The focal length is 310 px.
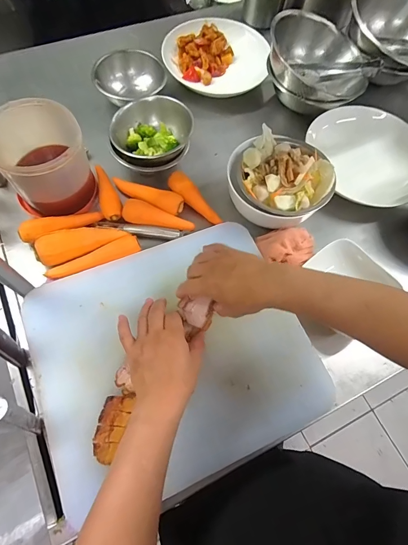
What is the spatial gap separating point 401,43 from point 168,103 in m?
0.617

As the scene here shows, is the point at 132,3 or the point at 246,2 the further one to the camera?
the point at 132,3

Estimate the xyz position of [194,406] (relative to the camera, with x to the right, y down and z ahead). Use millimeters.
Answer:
(-13, 183, 429)

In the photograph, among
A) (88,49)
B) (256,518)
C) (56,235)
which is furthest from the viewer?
(88,49)

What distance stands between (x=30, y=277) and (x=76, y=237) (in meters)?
0.107

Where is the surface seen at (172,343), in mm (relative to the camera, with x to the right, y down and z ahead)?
(-40, 88, 391)

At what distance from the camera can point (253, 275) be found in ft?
1.245

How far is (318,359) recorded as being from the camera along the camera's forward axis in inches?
19.49

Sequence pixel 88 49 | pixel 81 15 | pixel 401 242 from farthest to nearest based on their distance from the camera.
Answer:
1. pixel 81 15
2. pixel 88 49
3. pixel 401 242

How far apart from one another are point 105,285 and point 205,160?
34.1 cm

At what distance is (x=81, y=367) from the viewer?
1.508 ft

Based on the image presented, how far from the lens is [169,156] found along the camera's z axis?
1.943ft

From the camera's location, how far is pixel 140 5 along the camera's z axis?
4.011 feet

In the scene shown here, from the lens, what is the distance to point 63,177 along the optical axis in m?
0.492

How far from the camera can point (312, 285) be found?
35.0 cm

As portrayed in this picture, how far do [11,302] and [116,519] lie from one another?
0.370 meters

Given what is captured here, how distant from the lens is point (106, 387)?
18.10 inches

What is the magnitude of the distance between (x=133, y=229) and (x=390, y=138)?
57.6cm

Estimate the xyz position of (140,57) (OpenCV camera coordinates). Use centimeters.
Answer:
(-13.6, -46.1, 67.6)

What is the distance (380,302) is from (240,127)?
1.891ft

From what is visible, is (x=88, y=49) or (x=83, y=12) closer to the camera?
(x=88, y=49)

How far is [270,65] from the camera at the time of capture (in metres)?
0.672
